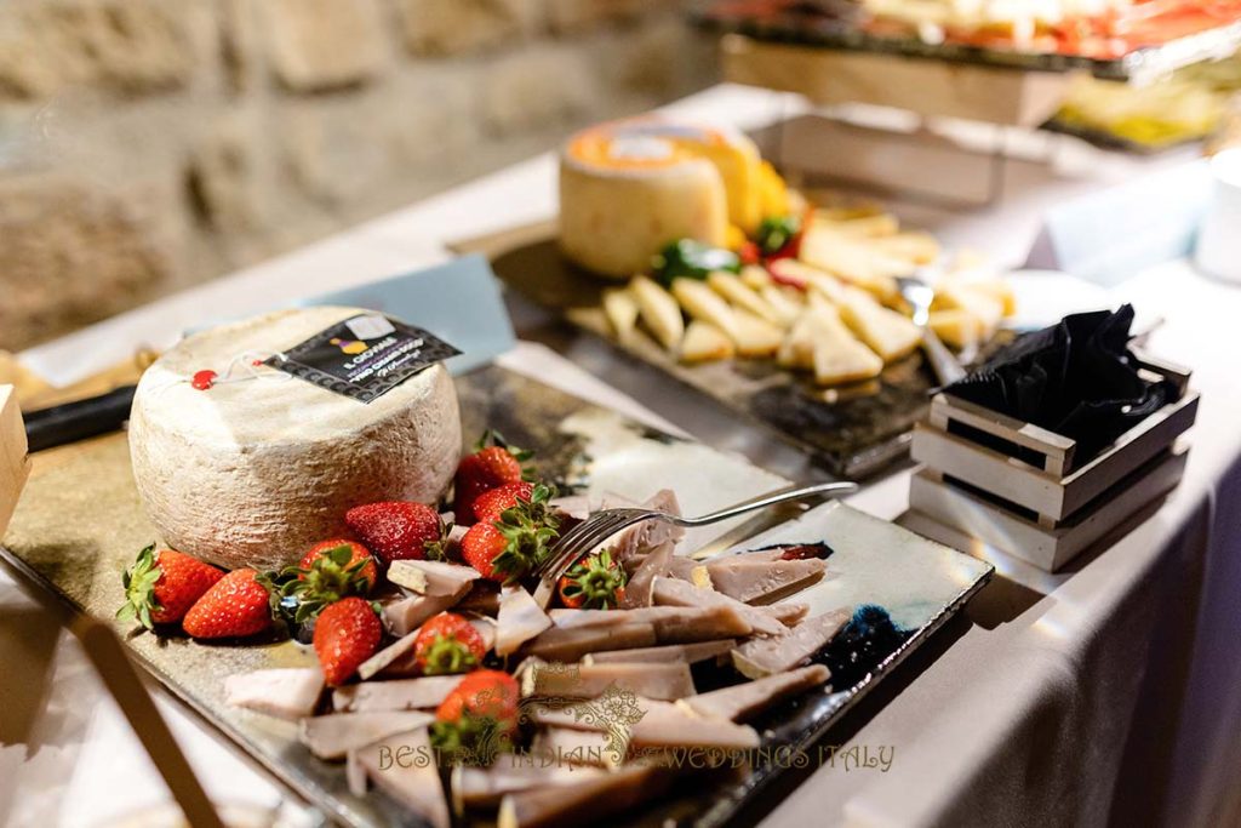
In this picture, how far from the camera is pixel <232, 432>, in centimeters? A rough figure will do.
Pixel <232, 432> sits 90cm from the camera.
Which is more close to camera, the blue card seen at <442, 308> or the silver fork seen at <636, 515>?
Between the silver fork seen at <636, 515> and the blue card seen at <442, 308>, the nearer to the camera turns out to be the silver fork.
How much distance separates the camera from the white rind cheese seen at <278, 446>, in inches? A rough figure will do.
From the viewpoint of this photo, the white rind cheese seen at <278, 446> is 35in away.
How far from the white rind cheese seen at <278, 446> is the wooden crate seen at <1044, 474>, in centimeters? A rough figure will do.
The distance separating the wooden crate seen at <1044, 474> and the white rind cheese seen at <278, 446> is roughly 42cm.
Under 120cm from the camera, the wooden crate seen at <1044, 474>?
Yes
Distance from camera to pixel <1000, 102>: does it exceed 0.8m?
Yes
